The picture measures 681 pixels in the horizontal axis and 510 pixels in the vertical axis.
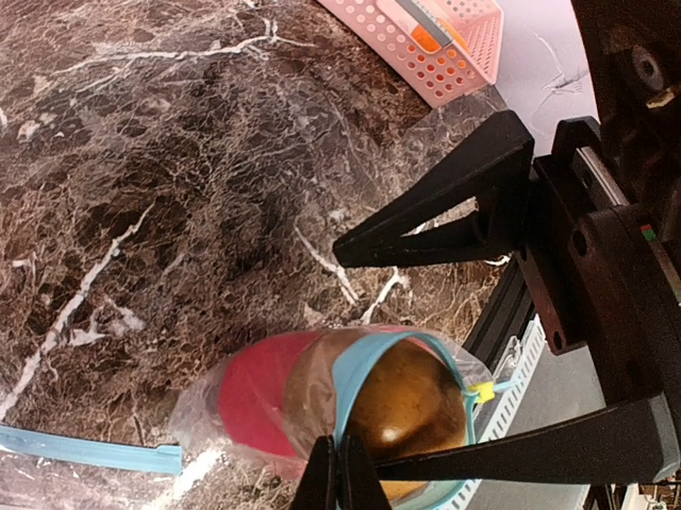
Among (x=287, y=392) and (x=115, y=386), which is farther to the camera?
(x=115, y=386)

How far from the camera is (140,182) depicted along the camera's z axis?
0.20m

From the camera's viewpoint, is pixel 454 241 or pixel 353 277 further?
pixel 353 277

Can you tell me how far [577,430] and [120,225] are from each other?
222 millimetres

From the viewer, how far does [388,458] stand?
0.10 m

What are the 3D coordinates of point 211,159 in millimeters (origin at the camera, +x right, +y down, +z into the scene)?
(-79, -63, 225)

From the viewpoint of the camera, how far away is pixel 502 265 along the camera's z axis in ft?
1.29

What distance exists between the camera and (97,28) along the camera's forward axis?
0.19m

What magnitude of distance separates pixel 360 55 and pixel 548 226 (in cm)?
29.9

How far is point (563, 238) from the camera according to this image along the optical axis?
11.0 cm

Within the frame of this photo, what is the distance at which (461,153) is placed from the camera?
11.0 cm

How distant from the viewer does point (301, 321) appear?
236mm

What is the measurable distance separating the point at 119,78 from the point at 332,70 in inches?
7.45

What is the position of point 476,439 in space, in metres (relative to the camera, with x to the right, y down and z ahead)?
(0.140, 0.177, 0.304)

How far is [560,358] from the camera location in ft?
1.43

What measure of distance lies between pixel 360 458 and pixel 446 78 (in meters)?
0.37

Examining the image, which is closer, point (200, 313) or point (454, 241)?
point (454, 241)

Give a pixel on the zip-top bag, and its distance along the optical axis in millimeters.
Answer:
(202,412), 187 millimeters
